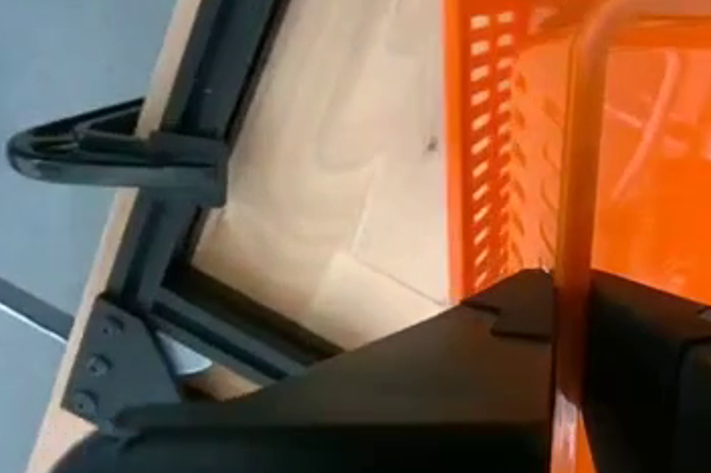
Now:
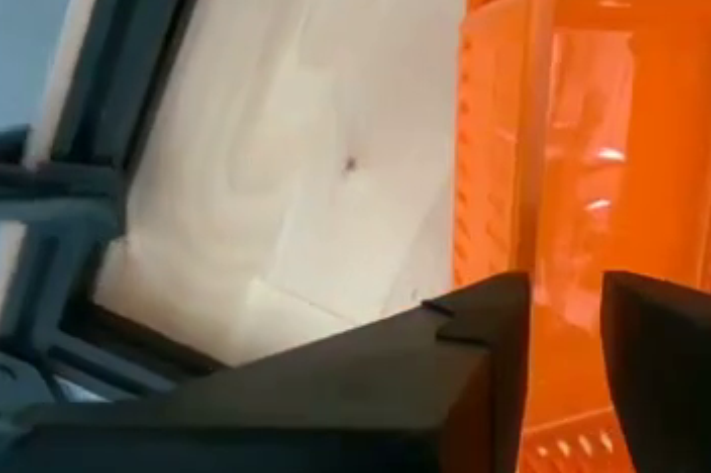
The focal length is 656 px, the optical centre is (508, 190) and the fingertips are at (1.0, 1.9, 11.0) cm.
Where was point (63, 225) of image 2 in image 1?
[170, 191]
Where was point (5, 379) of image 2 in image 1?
[114, 329]
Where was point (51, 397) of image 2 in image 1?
[155, 357]
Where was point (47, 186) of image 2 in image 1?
[158, 156]
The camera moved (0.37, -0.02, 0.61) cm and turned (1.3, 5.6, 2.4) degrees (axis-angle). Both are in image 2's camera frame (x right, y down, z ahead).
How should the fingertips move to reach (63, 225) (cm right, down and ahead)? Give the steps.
Same point in image 1: (170, 191)
Lens distortion: small, but the shift is too small to rely on once the turn is undone
Depth by eye ~ 20.6 cm
Right of the camera = (x - centre x) * depth / focal length = (63 - 508) * 20.6 / 656 = -14.0 cm
Down from the camera = (y - centre y) * depth / focal length = (225 - 190) * 20.6 / 656 = 1.1 cm
From the fingertips = (right, down, depth) - fingertips = (-14.0, 1.1, 20.6) - (1.0, 1.9, 11.0) = (-15.0, -0.8, 9.6) cm
Would closing now pinch that exact spot? no
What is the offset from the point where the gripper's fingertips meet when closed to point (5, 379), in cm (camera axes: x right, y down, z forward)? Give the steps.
Same point in image 1: (114, 329)
Lens distortion: small, but the shift is too small to rely on once the turn is undone
Depth by eye ~ 22.6 cm
Right of the camera ~ -17.6 cm
Down from the camera ~ 6.6 cm
From the fingertips = (right, down, depth) - fingertips = (-17.6, 6.6, 22.6) - (1.0, 1.9, 11.0) = (-18.6, 4.7, 11.6) cm
Would closing now pinch that exact spot? no
